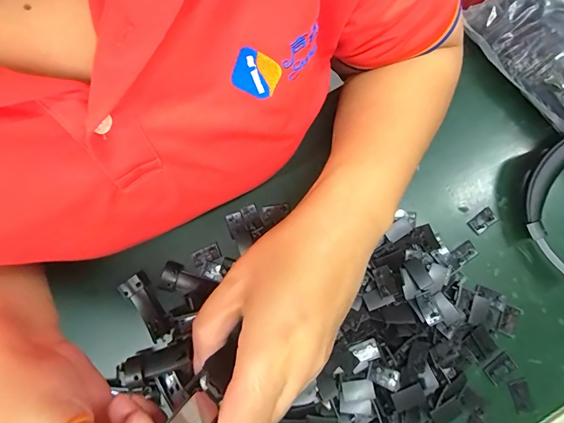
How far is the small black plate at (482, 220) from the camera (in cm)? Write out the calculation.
Edges: (471, 229), (493, 212)
Real size ≈ 2.6 cm
Size in pixels = √((493 − 471)² + (229 − 212)²) = 28 px
Focal length ≈ 370 px
Distance = focal length × real size ÷ size in pixels = 370 × 2.6 ÷ 28 = 34.4 cm
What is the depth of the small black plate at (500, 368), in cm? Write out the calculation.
Edges: (488, 378), (511, 358)
Real size ≈ 2.6 cm
Size in pixels = √((511 − 488)² + (378 − 358)²) = 30 px
Distance = focal length × real size ÷ size in pixels = 370 × 2.6 ÷ 30 = 32.1 cm
